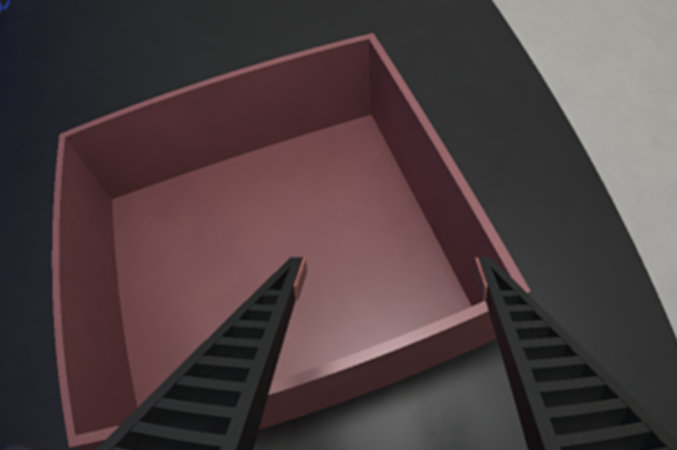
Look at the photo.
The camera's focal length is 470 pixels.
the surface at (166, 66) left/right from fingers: Left: 21 cm.
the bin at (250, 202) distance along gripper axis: 17 cm.
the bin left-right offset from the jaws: Left: 9 cm.
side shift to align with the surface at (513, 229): Right: 8 cm.
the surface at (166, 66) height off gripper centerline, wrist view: Up: 4 cm.
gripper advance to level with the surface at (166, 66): 29 cm.
